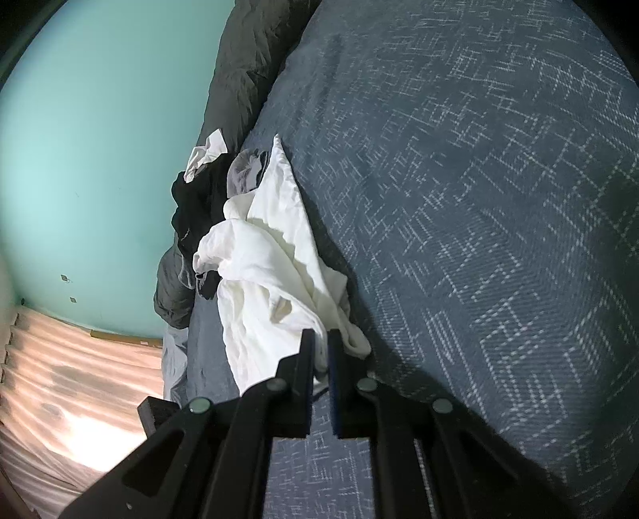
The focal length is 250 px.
Q1. How far does the camera sit from point (302,458)?
A1. The depth is 15.7 centimeters.

Q2. Estimate depth: point (313,481).
A2. Maybe 13.4 centimeters.

Q3. Estimate the distance from the camera to point (167,248).
A3. Depth: 129.5 centimeters.

Q4. I'm trying to figure out if point (362,398) or point (415,262) is closer to the camera. Which?
A4. Point (362,398), by the look of it.

